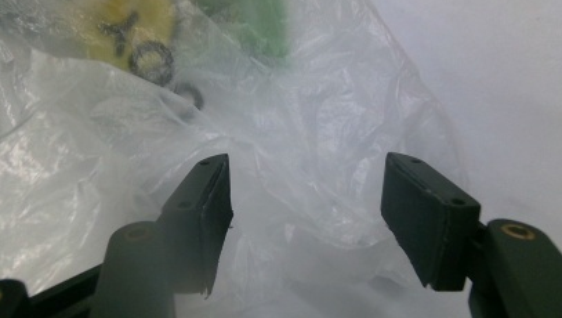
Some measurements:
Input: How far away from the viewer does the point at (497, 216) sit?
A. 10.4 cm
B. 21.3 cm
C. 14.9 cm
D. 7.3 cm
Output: C
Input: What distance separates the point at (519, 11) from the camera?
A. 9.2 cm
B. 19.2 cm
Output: B
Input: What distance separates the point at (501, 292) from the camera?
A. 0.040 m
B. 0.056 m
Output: B
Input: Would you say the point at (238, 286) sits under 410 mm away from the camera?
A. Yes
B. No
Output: A
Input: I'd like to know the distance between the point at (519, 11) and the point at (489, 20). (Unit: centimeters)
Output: 1.9 cm
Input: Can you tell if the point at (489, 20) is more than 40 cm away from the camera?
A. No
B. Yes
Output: A
